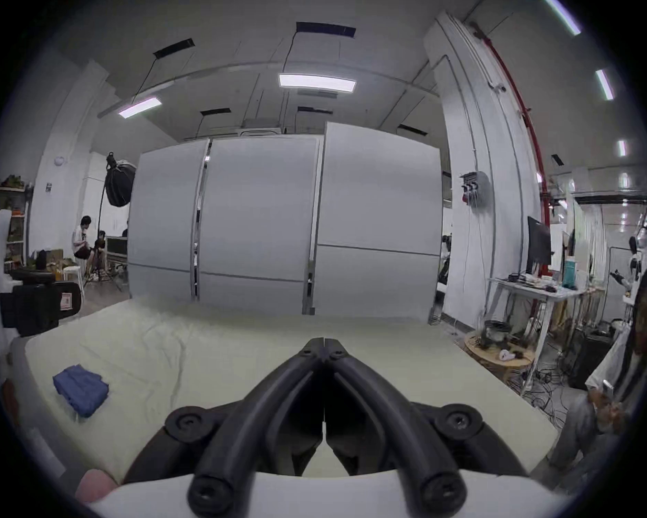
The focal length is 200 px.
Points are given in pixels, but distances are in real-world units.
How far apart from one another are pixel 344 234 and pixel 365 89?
214.81 inches

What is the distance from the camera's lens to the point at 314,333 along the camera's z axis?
94.0cm

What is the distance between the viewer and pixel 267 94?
4.34 metres

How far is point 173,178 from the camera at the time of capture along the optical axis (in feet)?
4.53

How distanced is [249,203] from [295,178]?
1.427 ft

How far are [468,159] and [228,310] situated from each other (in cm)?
299.3

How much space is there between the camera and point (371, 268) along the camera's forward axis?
1.61 meters

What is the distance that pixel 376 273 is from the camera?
63.64 inches

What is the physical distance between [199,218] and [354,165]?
1404 mm

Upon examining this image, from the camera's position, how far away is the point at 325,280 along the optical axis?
157.8cm

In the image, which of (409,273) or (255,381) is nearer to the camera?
(255,381)

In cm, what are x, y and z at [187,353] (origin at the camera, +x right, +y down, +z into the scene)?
(-52.8, 36.8, 58.1)

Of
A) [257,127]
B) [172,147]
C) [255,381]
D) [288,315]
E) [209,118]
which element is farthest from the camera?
[209,118]

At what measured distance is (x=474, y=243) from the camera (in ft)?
6.00

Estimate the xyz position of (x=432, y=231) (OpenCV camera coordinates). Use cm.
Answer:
(102.2, -25.5, 165.0)

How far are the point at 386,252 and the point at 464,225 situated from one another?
132.1 centimetres

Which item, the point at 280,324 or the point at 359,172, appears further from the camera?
the point at 359,172

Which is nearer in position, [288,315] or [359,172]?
[288,315]

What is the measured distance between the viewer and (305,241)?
5.125 ft

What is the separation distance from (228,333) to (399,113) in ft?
22.28

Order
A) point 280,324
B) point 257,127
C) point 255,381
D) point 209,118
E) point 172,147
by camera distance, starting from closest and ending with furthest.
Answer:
point 255,381 < point 280,324 < point 172,147 < point 257,127 < point 209,118

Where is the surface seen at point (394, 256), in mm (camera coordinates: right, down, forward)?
(609, -24, 1621)

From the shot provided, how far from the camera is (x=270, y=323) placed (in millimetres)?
998
